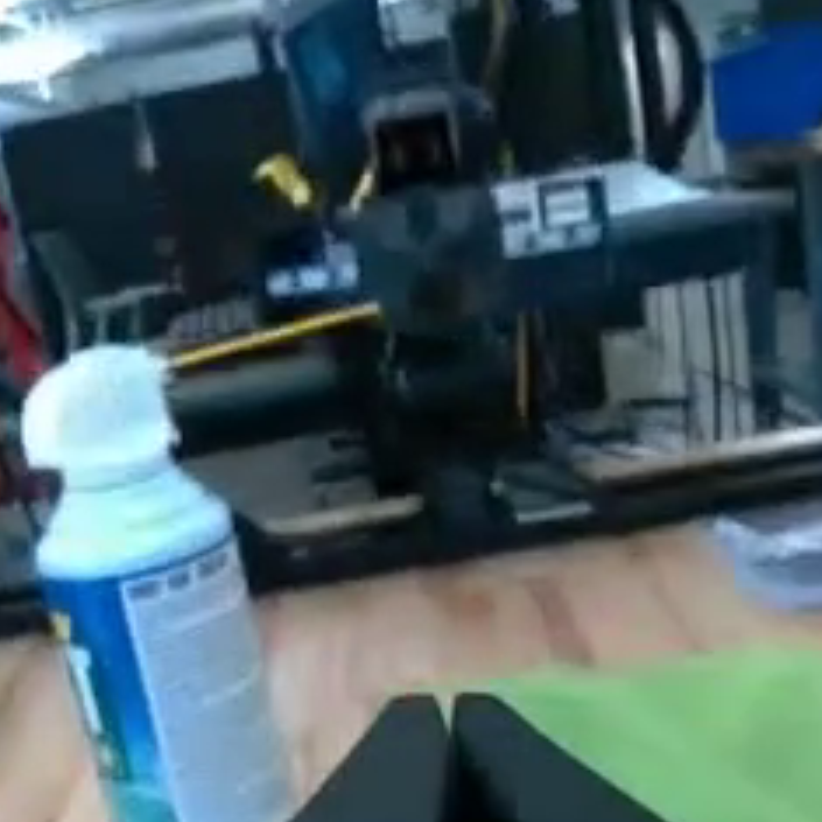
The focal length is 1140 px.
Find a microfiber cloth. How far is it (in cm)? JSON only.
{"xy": [736, 739], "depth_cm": 41.1}
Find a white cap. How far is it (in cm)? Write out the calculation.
Location: (96, 411)
Edge pixels: (22, 414), (166, 414)
Span in the image = 166 - 22 = 144 px
Physical span ≈ 4.5 cm
Distance from the camera = focal length * physical span / span in the image = 1140 * 4.5 / 144 = 35.6 cm
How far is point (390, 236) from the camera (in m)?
0.565
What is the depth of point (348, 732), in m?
0.558
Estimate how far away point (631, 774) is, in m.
0.395
